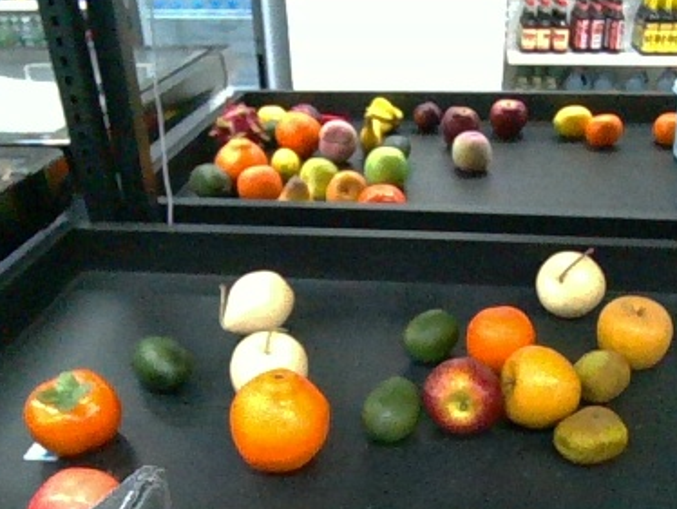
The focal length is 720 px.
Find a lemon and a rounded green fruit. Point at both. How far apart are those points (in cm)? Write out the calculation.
Lemon: pixel (571, 120), depth ≈ 170.7 cm
Rounded green fruit: pixel (390, 413), depth ≈ 73.6 cm
Difference across the image ≈ 72.1 cm
Depth difference = 170.7 − 73.6 = 97.1 cm
Straight-line distance = √(difference across the image² + depth difference²) = √(72.1² + 97.1²) = 120.9 cm
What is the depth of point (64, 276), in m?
1.046
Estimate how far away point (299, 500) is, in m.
0.677
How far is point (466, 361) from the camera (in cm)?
77.2
